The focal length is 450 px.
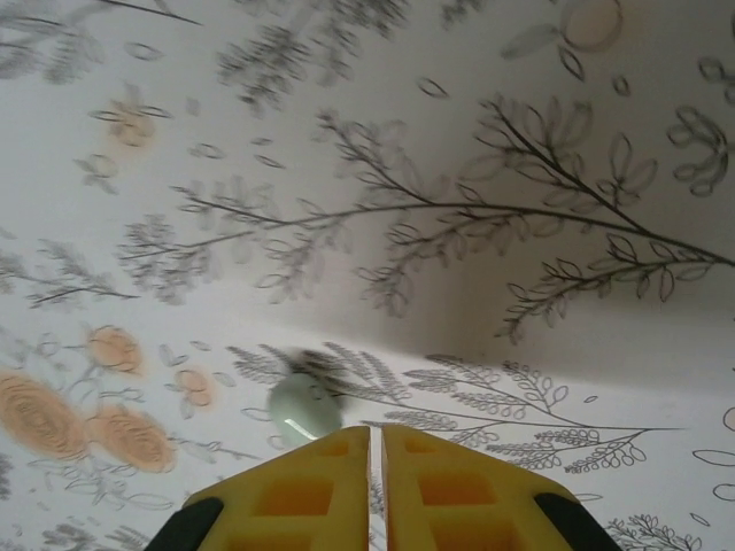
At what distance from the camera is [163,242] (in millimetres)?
113

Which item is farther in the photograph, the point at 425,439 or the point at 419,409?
the point at 419,409

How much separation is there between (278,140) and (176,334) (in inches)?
2.58

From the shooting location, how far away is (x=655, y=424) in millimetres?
103

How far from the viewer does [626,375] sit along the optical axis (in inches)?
3.91

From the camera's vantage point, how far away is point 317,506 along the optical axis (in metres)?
0.072

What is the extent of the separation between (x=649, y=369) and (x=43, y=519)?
0.241m

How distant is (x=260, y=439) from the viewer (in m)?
0.137

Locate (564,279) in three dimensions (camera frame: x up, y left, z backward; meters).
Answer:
(-0.001, -0.040, -0.093)

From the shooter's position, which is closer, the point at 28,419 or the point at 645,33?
the point at 645,33

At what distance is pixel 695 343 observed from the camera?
9.2cm

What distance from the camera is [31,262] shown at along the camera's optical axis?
0.418 feet

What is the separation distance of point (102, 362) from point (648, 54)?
15.9 cm

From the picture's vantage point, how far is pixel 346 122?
0.295ft

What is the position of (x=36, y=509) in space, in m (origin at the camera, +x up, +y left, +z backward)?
(-0.100, 0.143, -0.190)

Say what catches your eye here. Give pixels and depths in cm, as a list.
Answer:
- loose earbud (303,408): 11.5 cm

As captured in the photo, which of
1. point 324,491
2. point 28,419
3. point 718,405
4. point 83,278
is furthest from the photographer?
point 28,419
